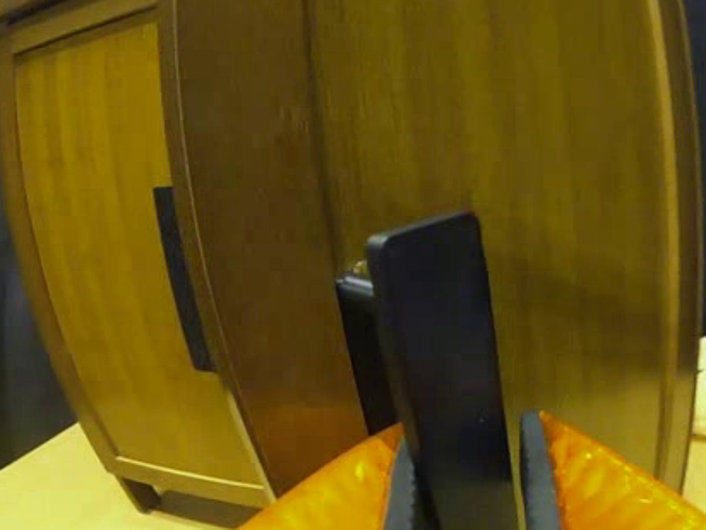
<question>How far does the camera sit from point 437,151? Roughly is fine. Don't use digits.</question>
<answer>seventeen centimetres</answer>
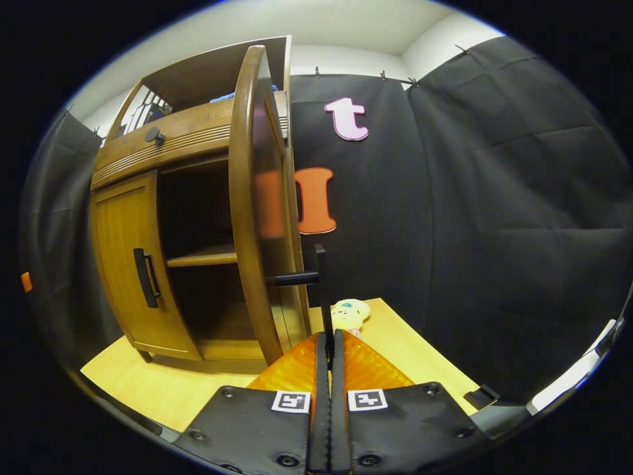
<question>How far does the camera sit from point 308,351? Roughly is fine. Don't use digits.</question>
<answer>eleven centimetres</answer>
